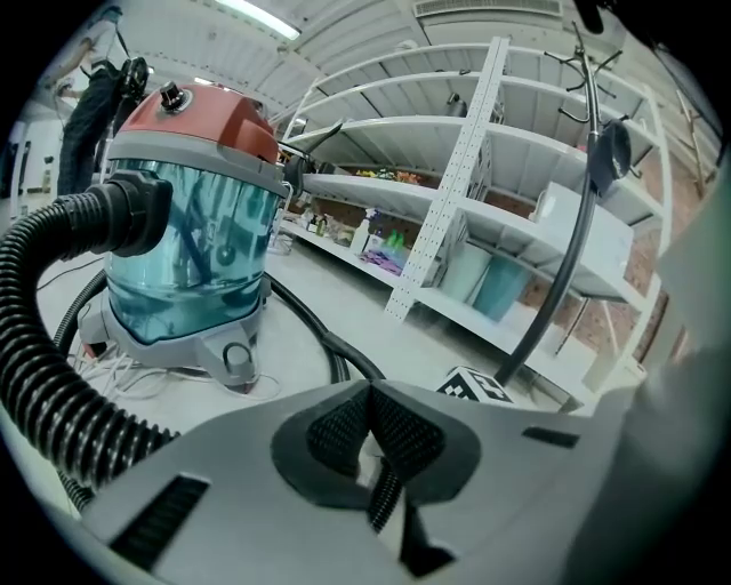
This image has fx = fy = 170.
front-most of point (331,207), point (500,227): point (500,227)
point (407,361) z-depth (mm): 539
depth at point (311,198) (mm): 2150
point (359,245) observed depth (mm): 1109
